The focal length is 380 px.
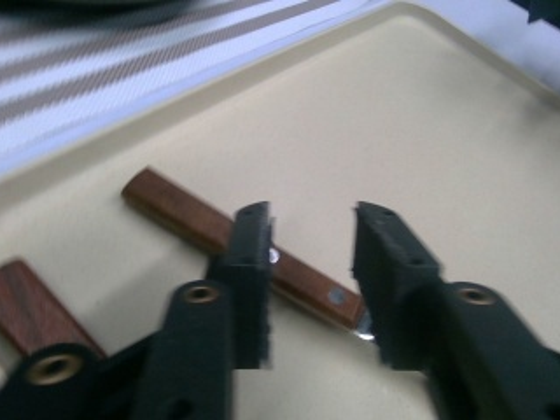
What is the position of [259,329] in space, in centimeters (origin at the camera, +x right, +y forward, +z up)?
(-0.4, 7.8, -2.5)

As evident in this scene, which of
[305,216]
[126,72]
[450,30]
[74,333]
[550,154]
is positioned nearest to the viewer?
[74,333]

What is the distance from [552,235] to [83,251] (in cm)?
24.5

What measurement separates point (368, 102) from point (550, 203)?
0.132 meters

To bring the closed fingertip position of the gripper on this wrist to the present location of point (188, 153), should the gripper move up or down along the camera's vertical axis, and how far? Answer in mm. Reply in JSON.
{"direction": "up", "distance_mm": 33}

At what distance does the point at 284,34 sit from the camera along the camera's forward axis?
26.1 centimetres

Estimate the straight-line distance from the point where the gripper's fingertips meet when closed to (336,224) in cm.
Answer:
6.4

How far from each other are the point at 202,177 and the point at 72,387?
0.121 meters

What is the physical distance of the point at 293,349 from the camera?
0.136 meters

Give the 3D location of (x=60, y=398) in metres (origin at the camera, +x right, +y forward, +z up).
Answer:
(-0.030, 0.051, -0.025)

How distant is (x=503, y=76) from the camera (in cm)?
32.0

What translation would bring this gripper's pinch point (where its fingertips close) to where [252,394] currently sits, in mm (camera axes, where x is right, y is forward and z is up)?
(-18, 10, -53)

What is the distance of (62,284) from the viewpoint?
0.411ft

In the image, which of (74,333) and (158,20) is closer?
(74,333)

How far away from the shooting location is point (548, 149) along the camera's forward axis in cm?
27.9

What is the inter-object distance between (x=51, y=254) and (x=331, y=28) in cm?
21.9

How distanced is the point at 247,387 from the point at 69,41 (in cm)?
18.9

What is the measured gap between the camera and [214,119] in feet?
0.618

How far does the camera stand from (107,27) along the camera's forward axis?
0.686ft

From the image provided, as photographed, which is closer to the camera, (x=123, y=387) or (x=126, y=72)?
(x=123, y=387)

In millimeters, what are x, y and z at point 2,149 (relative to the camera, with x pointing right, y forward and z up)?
(-109, 148, 24)

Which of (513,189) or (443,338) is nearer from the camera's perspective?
(443,338)

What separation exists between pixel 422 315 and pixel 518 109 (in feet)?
0.966

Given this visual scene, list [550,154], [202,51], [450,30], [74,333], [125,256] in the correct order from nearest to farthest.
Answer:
[74,333] < [125,256] < [202,51] < [550,154] < [450,30]

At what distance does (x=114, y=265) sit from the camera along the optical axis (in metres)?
0.134

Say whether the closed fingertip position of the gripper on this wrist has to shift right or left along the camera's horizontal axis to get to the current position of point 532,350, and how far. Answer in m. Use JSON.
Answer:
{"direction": "right", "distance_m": 0.027}

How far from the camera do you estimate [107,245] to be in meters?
0.137
